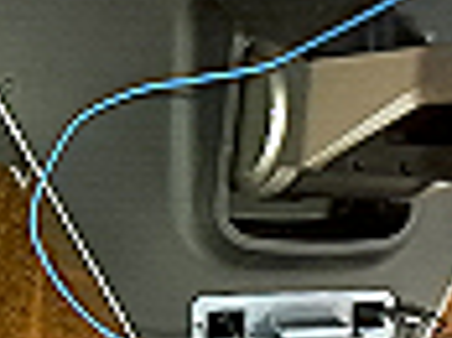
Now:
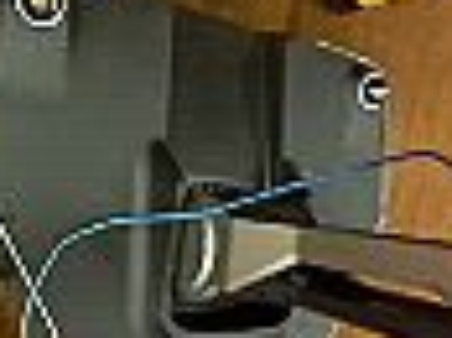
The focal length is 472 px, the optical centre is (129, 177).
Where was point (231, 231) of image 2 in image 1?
[309, 78]
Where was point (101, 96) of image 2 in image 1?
out of view
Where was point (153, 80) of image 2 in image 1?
out of view
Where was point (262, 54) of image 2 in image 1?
out of view
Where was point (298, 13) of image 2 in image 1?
out of view
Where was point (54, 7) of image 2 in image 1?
out of view
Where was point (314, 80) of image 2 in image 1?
out of view
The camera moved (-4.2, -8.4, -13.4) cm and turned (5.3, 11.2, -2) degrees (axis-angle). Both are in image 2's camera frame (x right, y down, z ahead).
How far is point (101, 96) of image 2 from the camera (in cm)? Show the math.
Match in image 1: out of view, so can't triangulate
Depth ≈ 53.3 cm
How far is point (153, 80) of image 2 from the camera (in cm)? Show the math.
Match in image 1: out of view, so can't triangulate
Depth ≈ 56.5 cm
